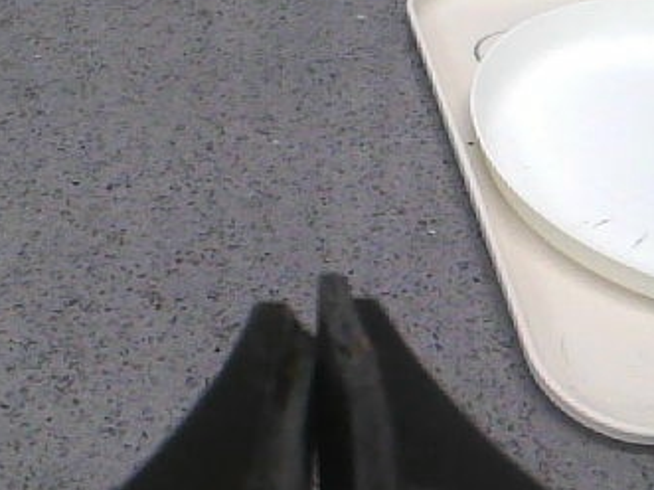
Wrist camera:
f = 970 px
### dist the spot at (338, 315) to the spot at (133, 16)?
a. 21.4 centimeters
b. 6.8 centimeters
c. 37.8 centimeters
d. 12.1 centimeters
c. 37.8 centimeters

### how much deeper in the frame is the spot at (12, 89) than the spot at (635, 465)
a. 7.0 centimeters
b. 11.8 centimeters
b. 11.8 centimeters

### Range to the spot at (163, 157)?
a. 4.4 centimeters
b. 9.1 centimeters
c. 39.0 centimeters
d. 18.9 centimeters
c. 39.0 centimeters

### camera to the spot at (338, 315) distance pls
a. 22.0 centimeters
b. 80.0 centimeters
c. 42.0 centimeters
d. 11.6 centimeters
d. 11.6 centimeters

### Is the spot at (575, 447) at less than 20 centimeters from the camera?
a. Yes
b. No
b. No

